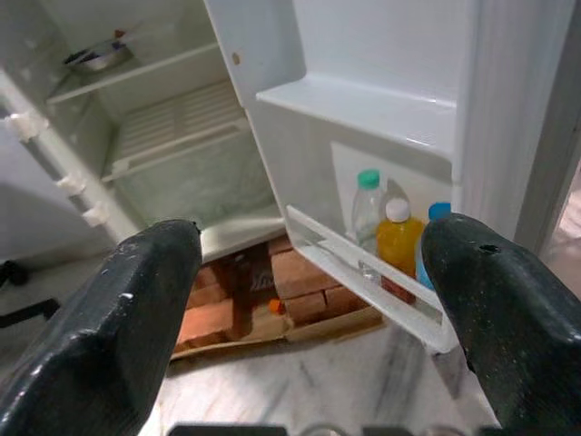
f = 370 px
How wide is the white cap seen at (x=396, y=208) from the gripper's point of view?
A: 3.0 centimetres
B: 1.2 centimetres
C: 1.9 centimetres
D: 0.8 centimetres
A
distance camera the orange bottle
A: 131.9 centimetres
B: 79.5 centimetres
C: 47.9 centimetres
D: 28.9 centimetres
C
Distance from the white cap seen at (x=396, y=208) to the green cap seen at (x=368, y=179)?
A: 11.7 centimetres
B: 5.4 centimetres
B
